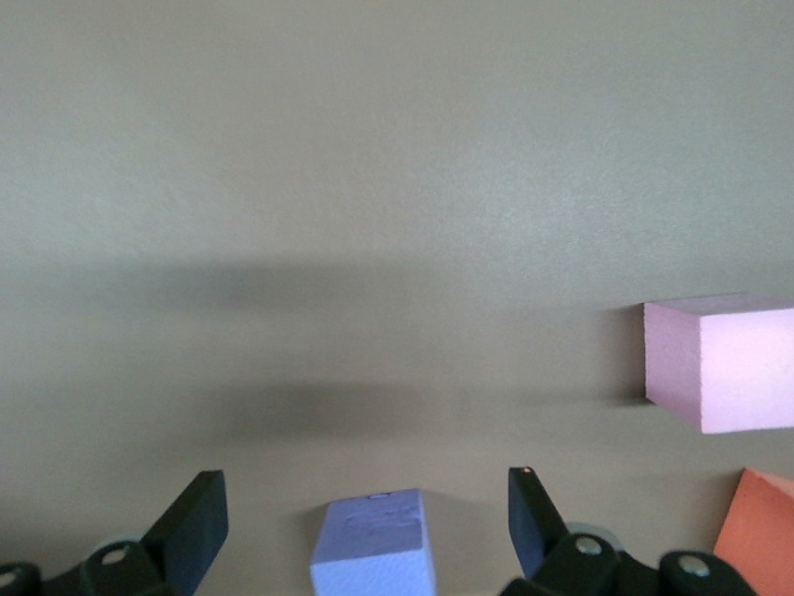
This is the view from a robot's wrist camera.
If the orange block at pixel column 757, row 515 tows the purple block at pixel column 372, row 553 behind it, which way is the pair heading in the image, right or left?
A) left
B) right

B

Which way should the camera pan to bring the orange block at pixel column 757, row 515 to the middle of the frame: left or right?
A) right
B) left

A

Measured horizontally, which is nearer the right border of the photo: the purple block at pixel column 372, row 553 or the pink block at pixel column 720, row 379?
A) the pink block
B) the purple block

A

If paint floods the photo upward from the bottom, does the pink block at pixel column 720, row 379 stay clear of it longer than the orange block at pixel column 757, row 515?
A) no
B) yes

B

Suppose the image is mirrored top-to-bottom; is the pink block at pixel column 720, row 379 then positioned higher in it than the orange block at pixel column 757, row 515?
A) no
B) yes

A

